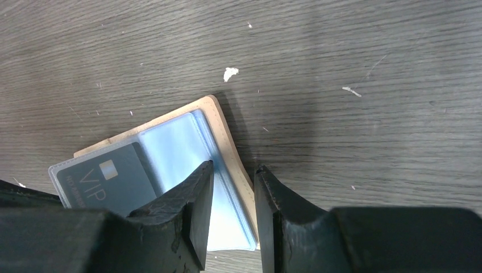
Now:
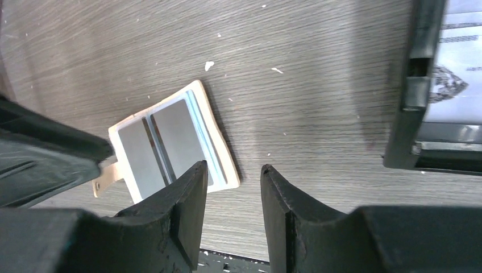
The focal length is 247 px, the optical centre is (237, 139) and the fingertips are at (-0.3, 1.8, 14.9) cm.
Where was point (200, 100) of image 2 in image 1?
[217, 129]
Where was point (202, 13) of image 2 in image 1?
out of view
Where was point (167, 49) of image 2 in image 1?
[159, 42]
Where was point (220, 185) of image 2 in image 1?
[247, 244]
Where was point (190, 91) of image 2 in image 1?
[199, 111]
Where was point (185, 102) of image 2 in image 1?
[189, 126]
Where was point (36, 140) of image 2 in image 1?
out of view
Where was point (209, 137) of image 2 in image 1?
[231, 181]
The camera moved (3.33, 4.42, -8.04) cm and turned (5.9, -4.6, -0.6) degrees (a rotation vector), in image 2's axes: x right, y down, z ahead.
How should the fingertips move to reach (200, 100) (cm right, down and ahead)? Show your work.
Match in image 1: (217, 129)
Lens distortion: small
Without the rotation = (217, 129) rotated by (-5.9, 4.6, 0.6) degrees = (237, 154)
Disparity in y = 154 − 100 = 54 px
Pixels from centre = 154 − 139 = 15 px
Depth = (focal length × move down − pixels from centre × move ahead) / disparity = (247 × 4.42 − 15 × (-8.04)) / 54 = (1091.74 − (-120.6)) / 54 = 1212.34 / 54 = 22.5 cm
Right of the camera = (x − centre x) × depth / focal length = (200 − 237) × 22.5 / 247 = -3.4 cm
Down from the camera = (y − centre y) × depth / focal length = (100 − 139) × 22.5 / 247 = -3.6 cm
Offset = (right, down, depth) − fingertips = (-3.4, -3.6, 22.5) − (-0.3, 1.8, 14.9) = (-3.1, -5.4, 7.6) cm
Is that point where the fingertips would close? no
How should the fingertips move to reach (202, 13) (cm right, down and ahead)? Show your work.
Match in image 1: out of view, so can't triangulate
Depth ≈ 21.5 cm
Right of the camera ≈ -3.2 cm
Down from the camera ≈ -11.1 cm
Offset = (right, down, depth) − fingertips = (-3.2, -11.1, 21.5) − (-0.3, 1.8, 14.9) = (-2.9, -12.9, 6.6) cm
Is that point where the fingertips would close? no
